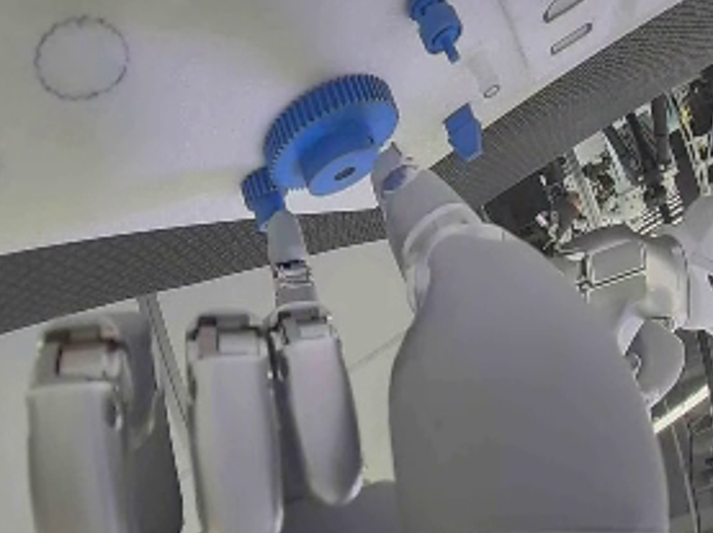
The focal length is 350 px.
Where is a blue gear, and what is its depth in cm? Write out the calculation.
Location: (333, 135)
Edges: (270, 177), (392, 96)
Apparent span = √((392 - 270)² + (177 - 96)²) = 146 px
Physical span ≈ 6.0 cm
Distance = focal length · physical span / apparent span = 350 · 6.0 / 146 = 14.4 cm
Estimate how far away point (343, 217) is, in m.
0.319
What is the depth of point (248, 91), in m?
0.106
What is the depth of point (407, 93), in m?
0.160
